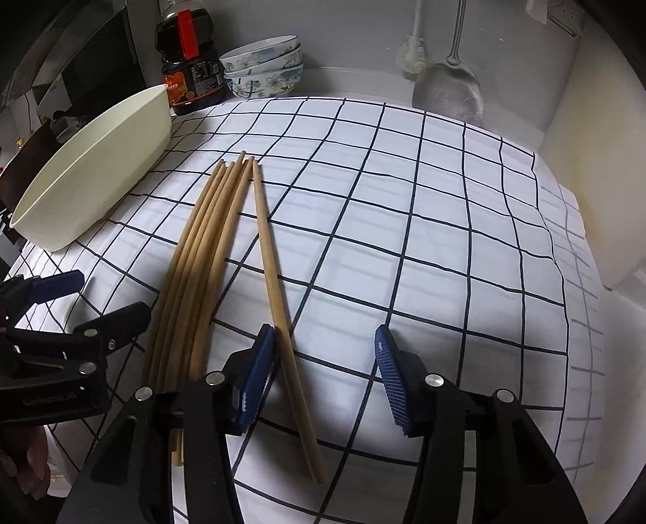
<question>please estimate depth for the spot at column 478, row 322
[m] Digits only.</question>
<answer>0.124</answer>
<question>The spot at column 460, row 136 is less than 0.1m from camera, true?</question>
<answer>No.</answer>
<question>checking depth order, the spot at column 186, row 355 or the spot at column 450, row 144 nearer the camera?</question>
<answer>spot at column 186, row 355</answer>
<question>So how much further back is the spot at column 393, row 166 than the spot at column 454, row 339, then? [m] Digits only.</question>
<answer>0.084</answer>
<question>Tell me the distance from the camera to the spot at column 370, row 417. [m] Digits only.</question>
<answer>0.101</answer>
